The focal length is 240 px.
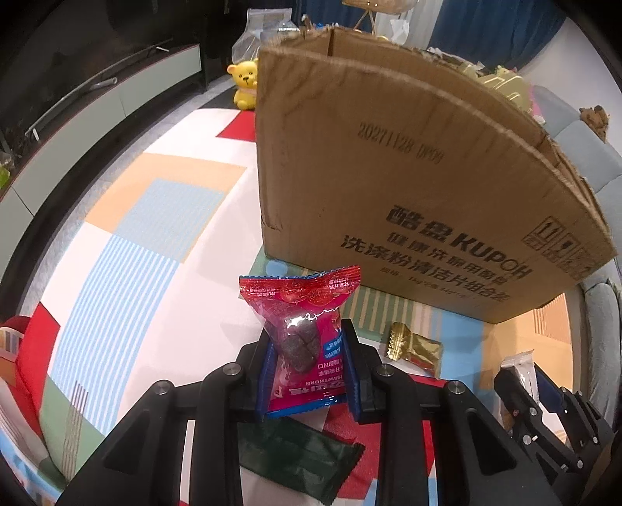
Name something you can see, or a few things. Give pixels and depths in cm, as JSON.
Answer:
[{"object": "open cardboard box", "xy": [408, 187], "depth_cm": 9.0}, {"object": "candy", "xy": [413, 348], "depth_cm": 15.1}, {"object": "yellow bear toy", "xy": [245, 83], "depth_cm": 28.0}, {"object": "red snack packet", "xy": [301, 339], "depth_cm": 10.3}, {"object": "green packet", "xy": [299, 455], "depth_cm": 11.5}]

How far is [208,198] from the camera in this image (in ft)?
0.712

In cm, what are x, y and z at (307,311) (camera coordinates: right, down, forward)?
(0.0, 2.1, 10.4)

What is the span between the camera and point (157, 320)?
15.5 cm

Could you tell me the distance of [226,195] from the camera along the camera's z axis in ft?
0.725

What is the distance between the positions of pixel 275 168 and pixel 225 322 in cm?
11.3

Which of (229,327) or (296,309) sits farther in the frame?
(229,327)

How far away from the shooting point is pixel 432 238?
0.365ft

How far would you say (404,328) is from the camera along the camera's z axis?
0.528ft

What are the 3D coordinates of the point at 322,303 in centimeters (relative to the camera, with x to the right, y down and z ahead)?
(0.7, 1.7, 10.7)

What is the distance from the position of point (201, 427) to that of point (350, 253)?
0.407ft

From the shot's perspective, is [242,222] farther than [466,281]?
Yes

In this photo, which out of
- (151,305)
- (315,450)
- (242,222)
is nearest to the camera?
(315,450)

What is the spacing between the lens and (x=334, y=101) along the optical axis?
0.068m

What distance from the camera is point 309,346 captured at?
4.09 inches

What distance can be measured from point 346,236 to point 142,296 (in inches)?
6.59

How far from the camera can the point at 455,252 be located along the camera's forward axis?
0.375 feet

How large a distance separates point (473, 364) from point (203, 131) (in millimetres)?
421
